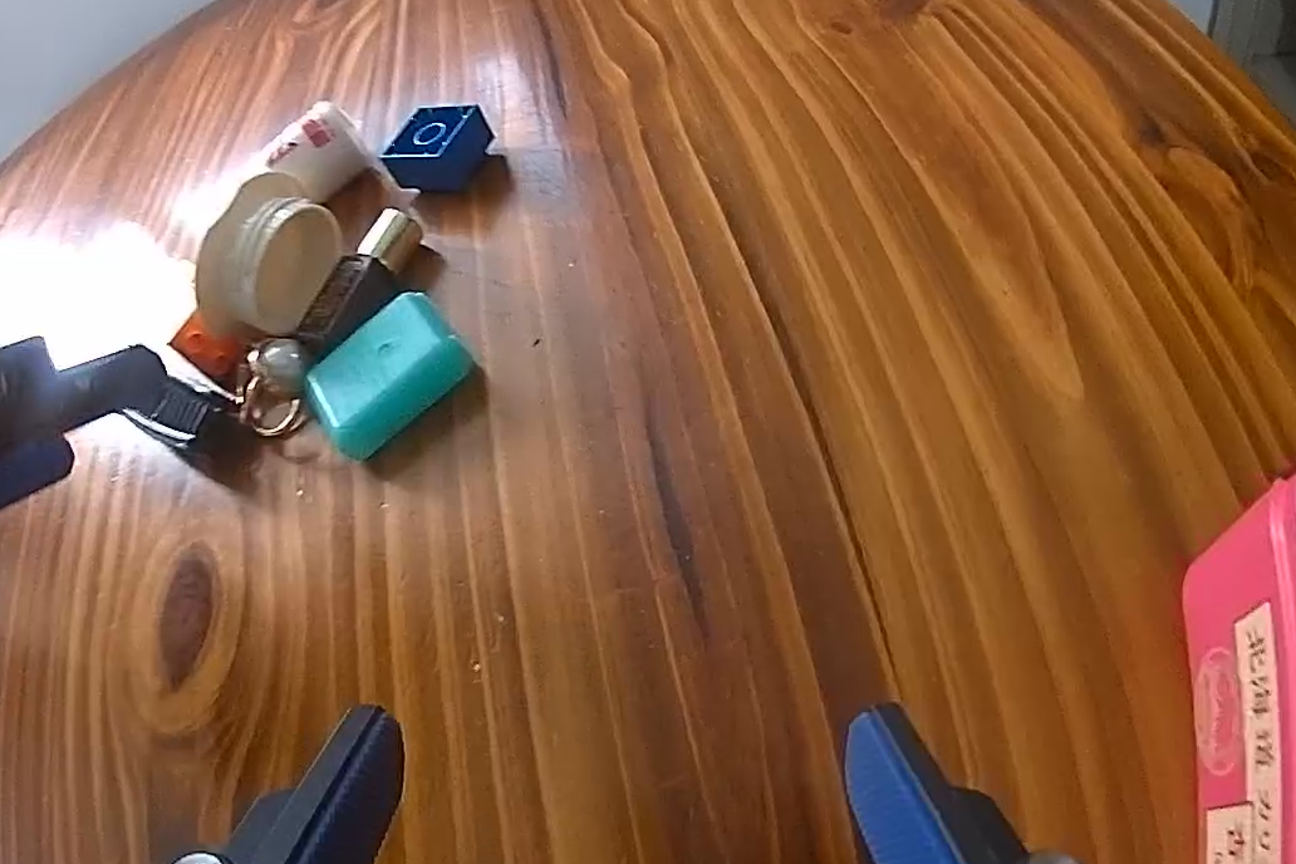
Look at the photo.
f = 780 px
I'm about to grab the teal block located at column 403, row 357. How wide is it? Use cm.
5.0 cm.

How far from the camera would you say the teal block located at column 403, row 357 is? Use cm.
22.8 cm.

